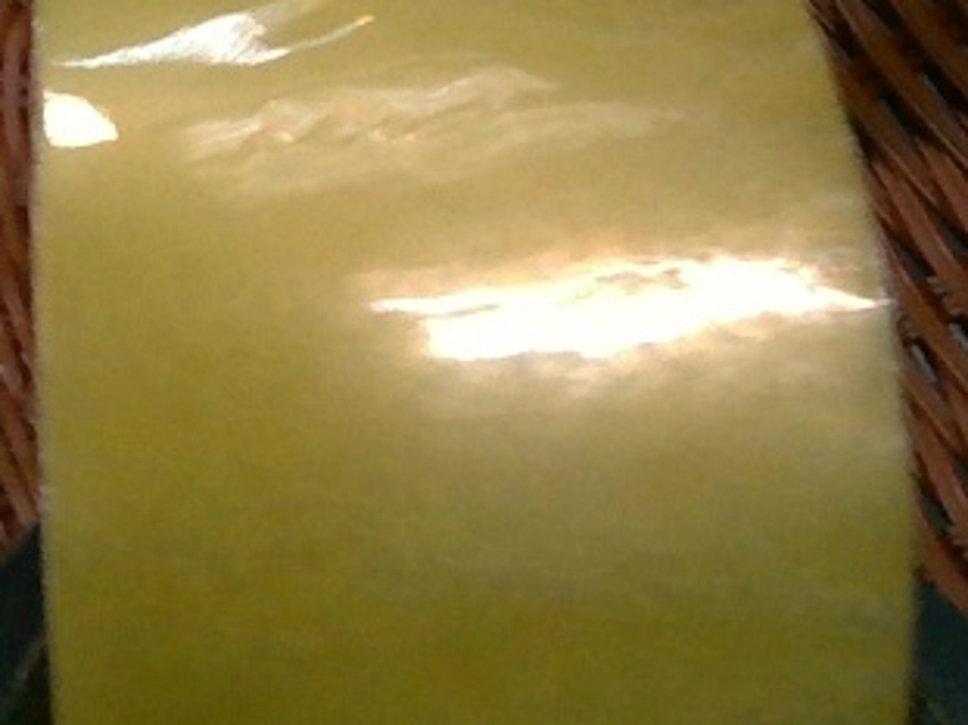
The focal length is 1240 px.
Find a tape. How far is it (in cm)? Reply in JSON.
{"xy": [474, 462], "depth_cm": 6.4}
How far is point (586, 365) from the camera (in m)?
0.065
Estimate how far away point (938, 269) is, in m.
0.132
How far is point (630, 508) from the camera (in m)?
0.064
